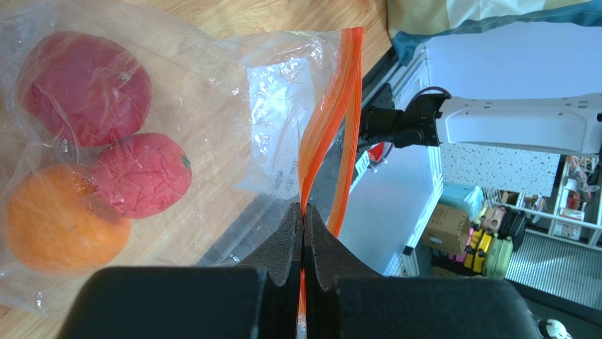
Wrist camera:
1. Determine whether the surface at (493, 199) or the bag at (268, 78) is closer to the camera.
The bag at (268, 78).
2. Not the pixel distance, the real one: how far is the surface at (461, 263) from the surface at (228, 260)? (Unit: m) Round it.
About 4.0 m.
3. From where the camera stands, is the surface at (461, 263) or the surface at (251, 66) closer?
The surface at (251, 66).
